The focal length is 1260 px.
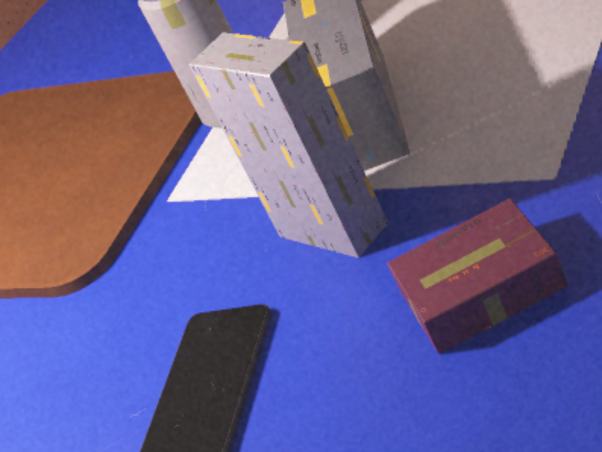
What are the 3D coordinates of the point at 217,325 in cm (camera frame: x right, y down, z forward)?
(-6.0, 7.2, 91.4)

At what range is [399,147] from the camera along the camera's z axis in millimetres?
988

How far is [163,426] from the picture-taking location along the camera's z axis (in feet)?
2.802

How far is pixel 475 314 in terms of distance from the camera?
2.645 feet

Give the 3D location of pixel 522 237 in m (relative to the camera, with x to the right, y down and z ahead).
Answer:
(0.145, 0.007, 0.822)

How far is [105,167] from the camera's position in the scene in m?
1.158

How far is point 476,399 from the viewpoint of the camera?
2.539 ft

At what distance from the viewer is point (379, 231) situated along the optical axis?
933 millimetres

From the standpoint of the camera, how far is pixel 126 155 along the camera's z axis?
3.806 feet

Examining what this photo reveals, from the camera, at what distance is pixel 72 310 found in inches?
39.91

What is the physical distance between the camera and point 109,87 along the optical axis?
50.09 inches
